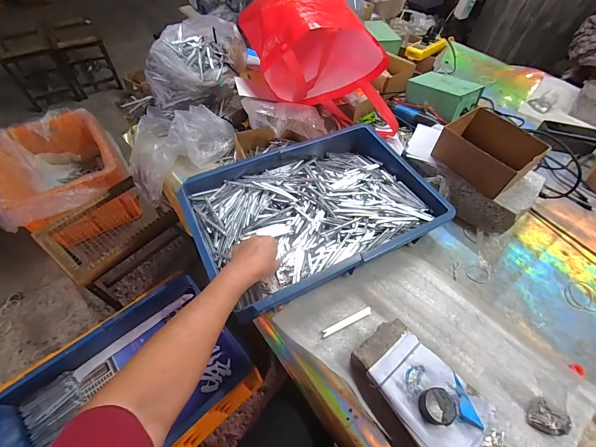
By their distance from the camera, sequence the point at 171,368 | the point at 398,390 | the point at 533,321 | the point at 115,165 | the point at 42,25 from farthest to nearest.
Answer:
the point at 42,25, the point at 115,165, the point at 533,321, the point at 398,390, the point at 171,368

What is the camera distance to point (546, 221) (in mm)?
594

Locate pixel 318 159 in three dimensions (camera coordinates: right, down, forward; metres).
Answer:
(0.044, -0.141, 0.640)

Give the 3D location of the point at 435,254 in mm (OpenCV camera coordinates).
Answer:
(261, 59, 552)

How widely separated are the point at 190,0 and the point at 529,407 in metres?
1.953

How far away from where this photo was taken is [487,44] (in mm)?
1447

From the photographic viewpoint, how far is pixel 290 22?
55.1 centimetres

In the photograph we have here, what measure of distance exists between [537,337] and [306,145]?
52.2 cm

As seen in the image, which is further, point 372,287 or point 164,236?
point 164,236

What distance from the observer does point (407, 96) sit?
761 mm

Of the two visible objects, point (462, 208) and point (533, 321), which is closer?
point (533, 321)

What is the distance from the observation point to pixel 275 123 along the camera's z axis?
2.036 ft

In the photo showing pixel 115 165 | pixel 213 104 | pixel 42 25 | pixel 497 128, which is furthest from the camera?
pixel 42 25

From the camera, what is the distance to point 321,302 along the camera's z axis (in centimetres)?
48.3

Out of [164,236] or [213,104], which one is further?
[164,236]

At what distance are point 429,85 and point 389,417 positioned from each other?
71.1 cm

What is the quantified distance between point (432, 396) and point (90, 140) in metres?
1.482

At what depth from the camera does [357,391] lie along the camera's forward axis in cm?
40.5

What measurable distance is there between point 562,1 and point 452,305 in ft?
4.994

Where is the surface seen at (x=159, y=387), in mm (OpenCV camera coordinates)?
(-131, 155, 274)

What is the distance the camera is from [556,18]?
48.80 inches

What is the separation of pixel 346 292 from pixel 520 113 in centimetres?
74.2

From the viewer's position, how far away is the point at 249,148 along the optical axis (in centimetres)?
66.4
